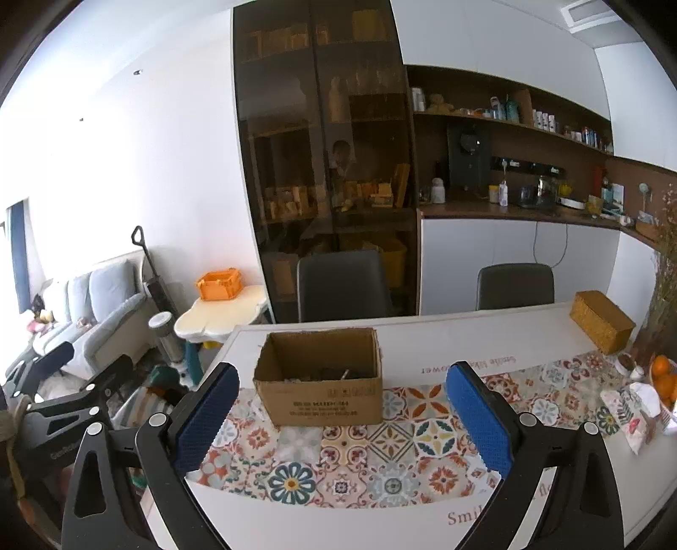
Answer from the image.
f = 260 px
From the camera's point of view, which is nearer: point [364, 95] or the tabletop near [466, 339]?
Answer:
tabletop near [466, 339]
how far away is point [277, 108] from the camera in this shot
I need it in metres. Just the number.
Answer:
1.007
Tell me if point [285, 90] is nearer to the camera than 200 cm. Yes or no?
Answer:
yes
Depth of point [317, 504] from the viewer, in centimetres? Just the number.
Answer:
33.5
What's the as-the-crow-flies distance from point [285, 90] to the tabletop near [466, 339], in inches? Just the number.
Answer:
51.1
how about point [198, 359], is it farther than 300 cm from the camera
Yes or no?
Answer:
no
